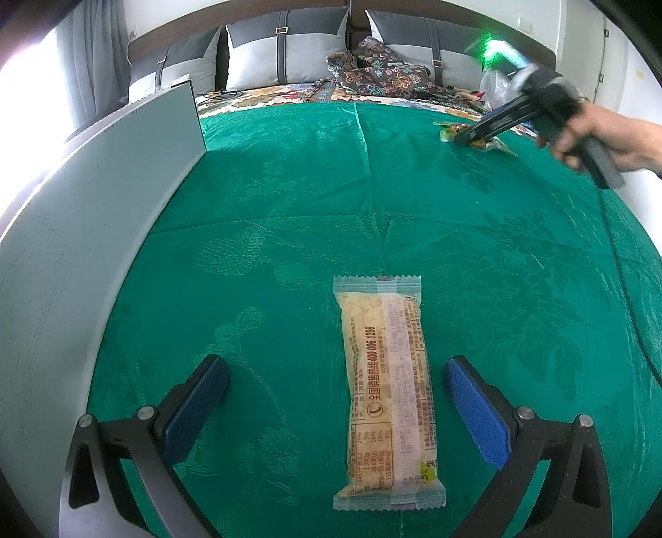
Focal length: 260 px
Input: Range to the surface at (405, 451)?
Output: 7.7 cm
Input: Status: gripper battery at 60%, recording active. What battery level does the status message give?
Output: The gripper battery is at 60%.
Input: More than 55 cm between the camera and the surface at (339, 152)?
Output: no
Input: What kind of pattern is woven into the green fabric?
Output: A leafy, floral pattern
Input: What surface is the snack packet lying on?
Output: A bed covered with a green cloth
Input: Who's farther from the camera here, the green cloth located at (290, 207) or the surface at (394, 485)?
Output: the green cloth located at (290, 207)
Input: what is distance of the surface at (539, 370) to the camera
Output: 9.9 cm
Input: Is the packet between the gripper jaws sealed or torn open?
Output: The packet looks sealed.
